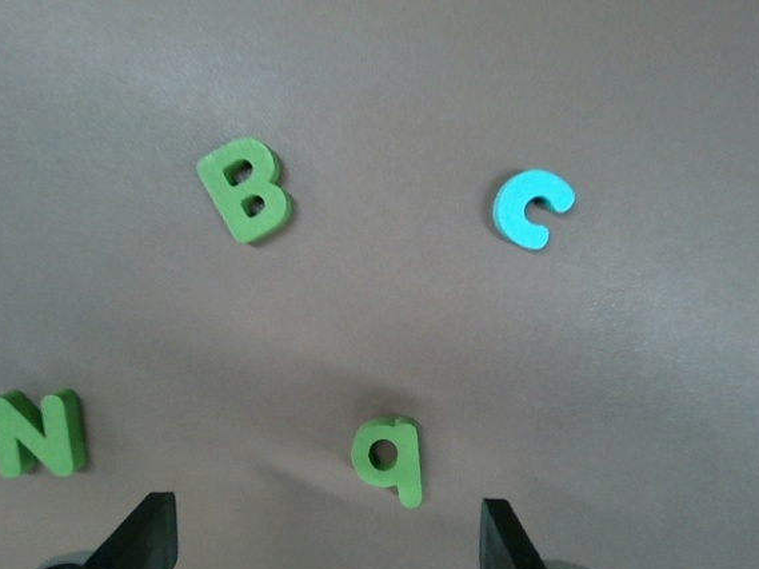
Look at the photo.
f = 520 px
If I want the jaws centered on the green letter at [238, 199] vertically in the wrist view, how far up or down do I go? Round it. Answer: 4 inches up.
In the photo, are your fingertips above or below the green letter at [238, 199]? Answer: Below.
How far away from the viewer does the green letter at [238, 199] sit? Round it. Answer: 7 inches.
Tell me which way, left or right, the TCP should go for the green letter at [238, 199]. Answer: Left.
